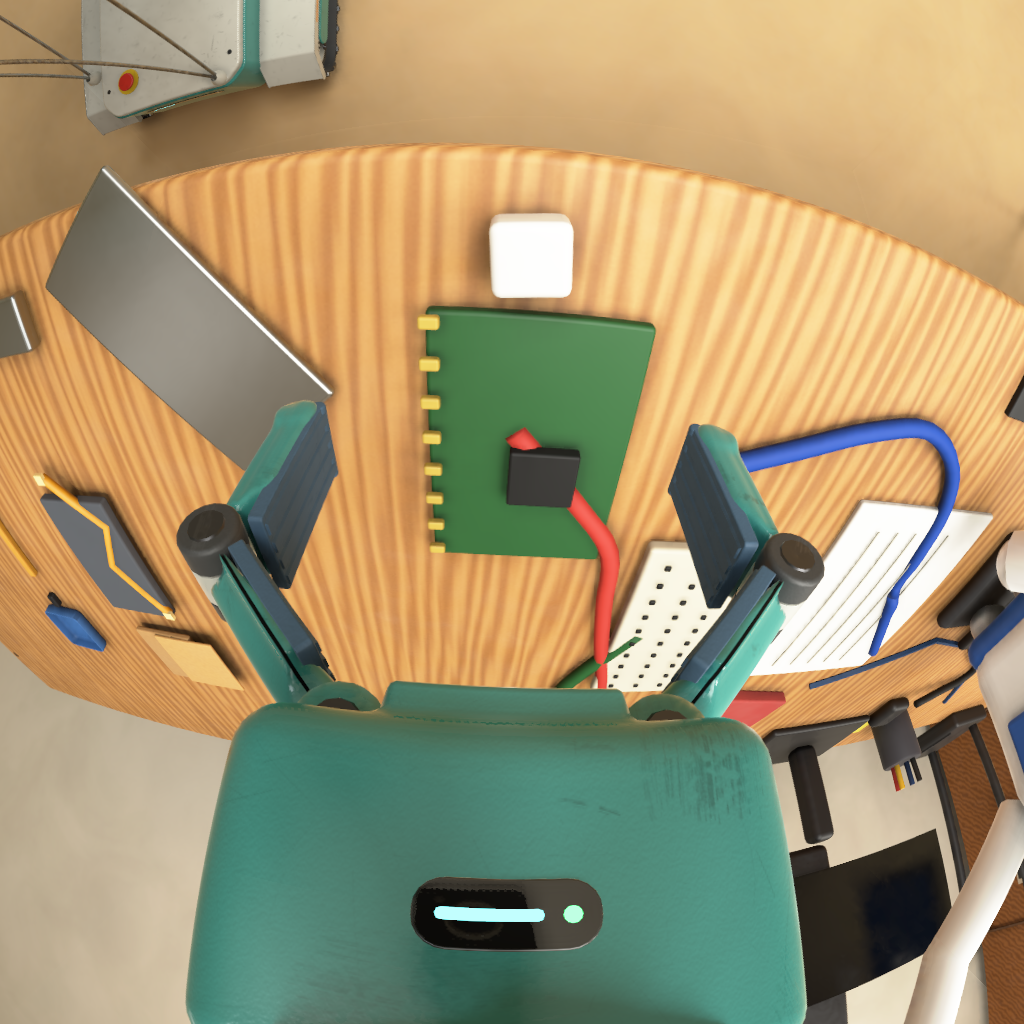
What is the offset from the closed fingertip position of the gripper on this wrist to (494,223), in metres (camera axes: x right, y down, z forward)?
(-0.007, -0.116, 0.074)

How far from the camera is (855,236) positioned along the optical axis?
0.712ft

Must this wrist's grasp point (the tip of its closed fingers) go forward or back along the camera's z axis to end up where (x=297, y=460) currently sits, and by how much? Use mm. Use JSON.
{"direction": "back", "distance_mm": 26}

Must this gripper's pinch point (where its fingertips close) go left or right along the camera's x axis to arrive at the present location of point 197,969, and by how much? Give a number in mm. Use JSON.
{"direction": "left", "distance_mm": 31}

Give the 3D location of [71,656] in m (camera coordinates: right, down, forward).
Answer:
(-0.801, 0.263, 0.644)

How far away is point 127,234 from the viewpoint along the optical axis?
8.14 inches

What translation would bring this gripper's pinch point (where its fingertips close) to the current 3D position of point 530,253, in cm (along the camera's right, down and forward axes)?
(1.0, -10.3, 8.1)

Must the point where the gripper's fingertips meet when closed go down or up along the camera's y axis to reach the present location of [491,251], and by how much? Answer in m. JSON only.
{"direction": "up", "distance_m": 0.105}

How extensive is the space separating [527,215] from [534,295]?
0.04 metres

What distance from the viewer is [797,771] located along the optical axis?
76.2 cm

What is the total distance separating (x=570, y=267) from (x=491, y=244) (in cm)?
3.9

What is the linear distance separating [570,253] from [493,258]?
0.04 metres

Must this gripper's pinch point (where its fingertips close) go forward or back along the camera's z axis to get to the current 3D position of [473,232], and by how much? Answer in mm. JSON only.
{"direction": "forward", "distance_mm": 100}

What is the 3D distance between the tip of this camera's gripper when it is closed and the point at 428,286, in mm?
167

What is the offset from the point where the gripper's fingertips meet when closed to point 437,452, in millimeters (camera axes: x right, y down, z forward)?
(-47, -20, 191)

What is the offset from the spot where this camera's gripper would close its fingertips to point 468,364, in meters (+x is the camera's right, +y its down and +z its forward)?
(-0.024, -0.066, 0.146)

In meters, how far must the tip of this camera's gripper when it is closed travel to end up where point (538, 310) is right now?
0.16

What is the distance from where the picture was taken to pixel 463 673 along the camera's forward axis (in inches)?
22.09

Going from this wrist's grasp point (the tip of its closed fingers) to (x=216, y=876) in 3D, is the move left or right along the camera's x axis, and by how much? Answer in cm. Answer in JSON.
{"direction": "left", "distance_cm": 3.0}

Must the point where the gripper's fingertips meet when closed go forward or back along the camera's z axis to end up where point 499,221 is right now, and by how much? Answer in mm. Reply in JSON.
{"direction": "forward", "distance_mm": 74}
